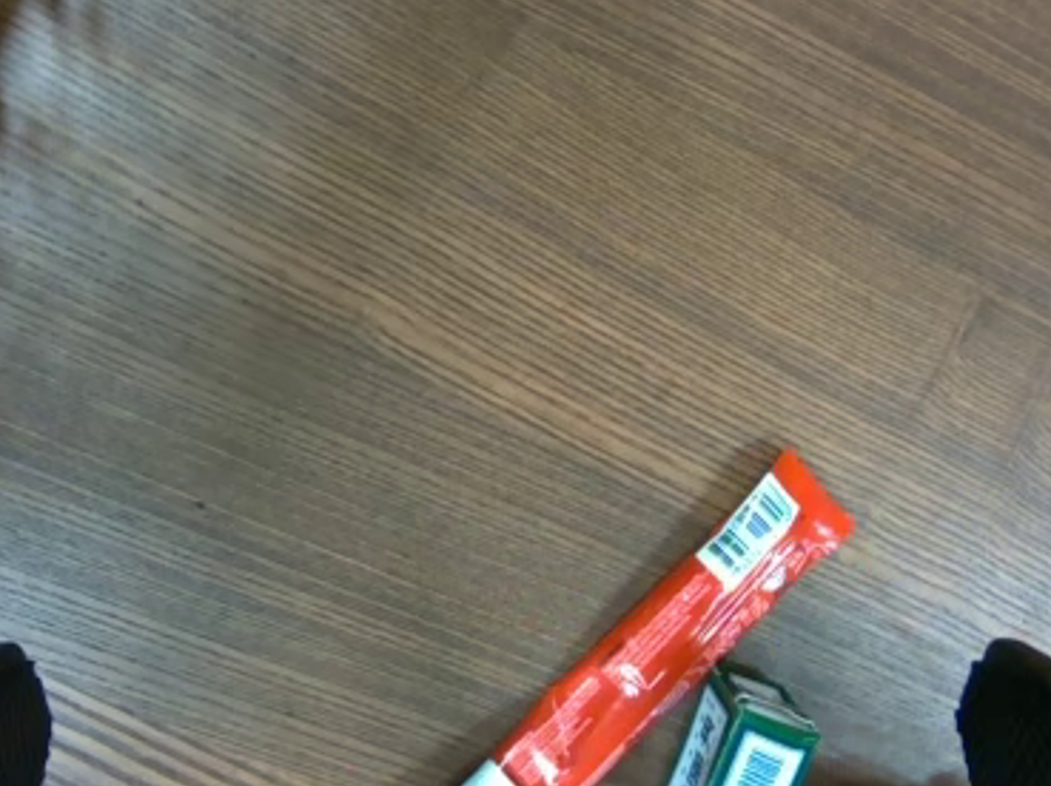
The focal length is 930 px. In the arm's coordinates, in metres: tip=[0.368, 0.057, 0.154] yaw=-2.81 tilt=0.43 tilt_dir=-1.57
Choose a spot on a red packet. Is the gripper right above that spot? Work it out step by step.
Red packet: at (787, 525)
Spot straight below the gripper: (417, 457)
Offset right in the picture ~ 0.108 m
Offset up in the picture ~ -0.020 m
Picture right, in the arm's axes = (cos(yaw), sin(yaw)) = (cos(-2.81), sin(-2.81)) = (-0.946, -0.326)
Picture up, in the arm's axes = (-sin(yaw), cos(yaw)) = (0.326, -0.946)
Move = offset right * picture right + offset up * picture up = 0.108 * (-0.946, -0.326) + (-0.020) * (0.326, -0.946) = (-0.109, -0.016) m
New position = tip + move = (0.368, 0.057) + (-0.109, -0.016) = (0.259, 0.041) m
Distance to move = sqrt((-0.109)**2 + (-0.016)**2) = 0.110 m
Lined up (within 0.02 m)? 0.110 >= 0.02, so no
